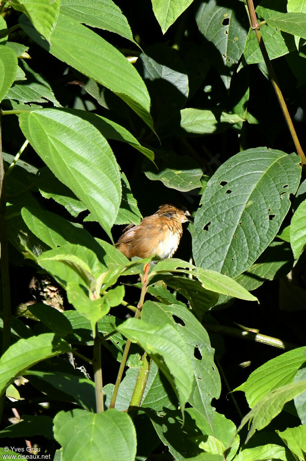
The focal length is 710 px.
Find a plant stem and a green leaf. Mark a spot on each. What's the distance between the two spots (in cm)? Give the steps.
Plant stem: pixel (128, 341), depth: about 80.0 cm
Green leaf: pixel (96, 61), depth: about 78.6 cm
Difference in the image plane: about 31.2 cm
Depth difference = 80.0 - 78.6 = 1.4 cm
Total distance = sqrt(difference in the image plane^2 + depth difference^2) = sqrt(31.2^2 + 1.4^2) = 31.2 cm
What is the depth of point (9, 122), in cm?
112.9
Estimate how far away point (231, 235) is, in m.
0.961
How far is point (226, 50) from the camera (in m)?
1.116
